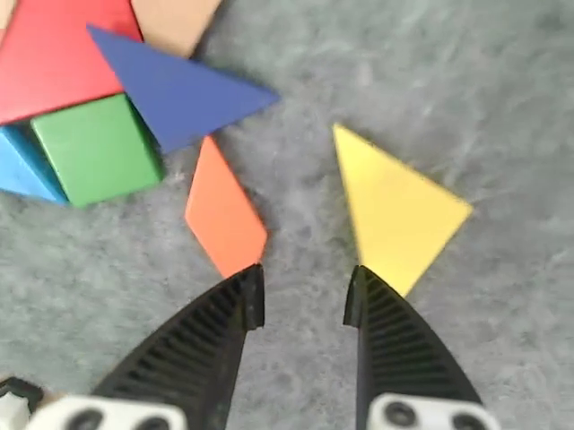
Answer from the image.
Depth to the orange parallelogram near (224, 220), please.
(A) 10.6 centimeters
(B) 16.5 centimeters
=> B
Depth to pixel (60, 265), please.
(A) 17.6 centimeters
(B) 10.7 centimeters
=> A
Depth to pixel (353, 336), please.
(A) 20.0 centimeters
(B) 13.0 centimeters
(C) 30.8 centimeters
=> A
Depth to pixel (537, 98), please.
(A) 16.7 centimeters
(B) 32.6 centimeters
(C) 8.6 centimeters
(D) 4.4 centimeters
=> A
